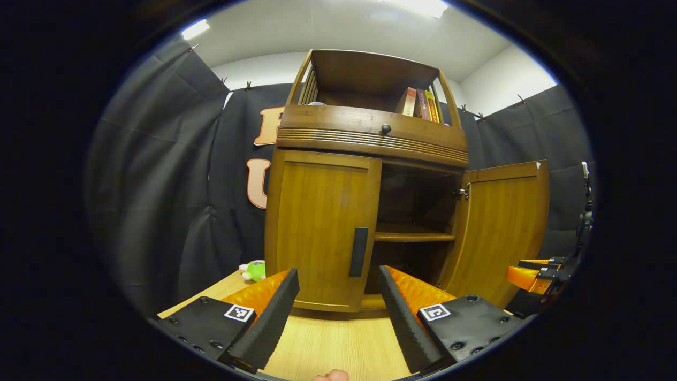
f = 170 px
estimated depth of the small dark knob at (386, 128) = 16 inches.
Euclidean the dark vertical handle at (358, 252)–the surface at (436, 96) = 31 inches.
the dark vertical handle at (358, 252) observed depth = 15 inches.
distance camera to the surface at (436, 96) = 22 inches.
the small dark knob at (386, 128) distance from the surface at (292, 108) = 11 inches.
